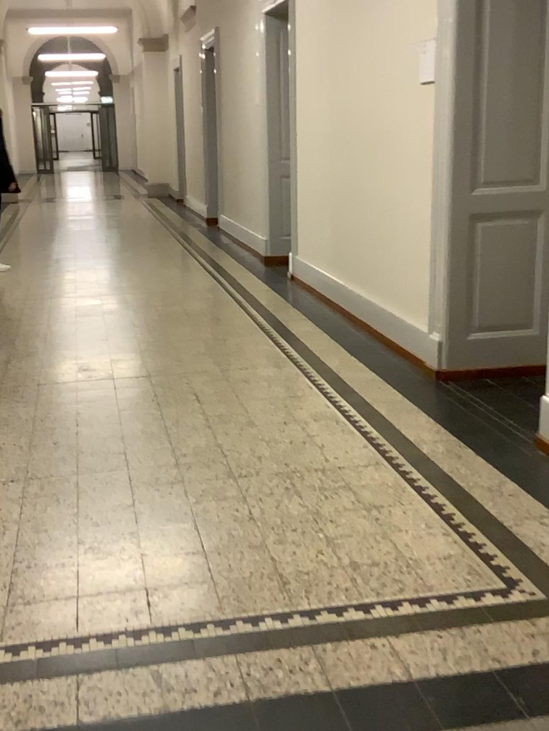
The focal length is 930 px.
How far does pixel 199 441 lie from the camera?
4002 millimetres

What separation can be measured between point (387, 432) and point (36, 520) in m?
1.61

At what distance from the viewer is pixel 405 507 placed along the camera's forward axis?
130 inches

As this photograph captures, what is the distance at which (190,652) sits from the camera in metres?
2.42

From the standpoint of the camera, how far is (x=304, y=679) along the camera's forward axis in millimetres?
2308

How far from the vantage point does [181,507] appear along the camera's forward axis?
10.9ft

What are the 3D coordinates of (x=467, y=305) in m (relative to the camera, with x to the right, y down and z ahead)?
(0.99, -0.31, 4.82)

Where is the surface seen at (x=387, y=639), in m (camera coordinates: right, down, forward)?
(0.30, 0.71, 2.48)

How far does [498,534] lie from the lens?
10.1 feet

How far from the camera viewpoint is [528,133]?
466 centimetres

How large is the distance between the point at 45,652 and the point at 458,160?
3186mm

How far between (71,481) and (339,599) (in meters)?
1.33

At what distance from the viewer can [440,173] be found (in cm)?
462

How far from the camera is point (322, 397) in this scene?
4.61 meters

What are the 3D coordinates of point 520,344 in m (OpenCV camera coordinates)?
(1.28, -0.11, 4.93)
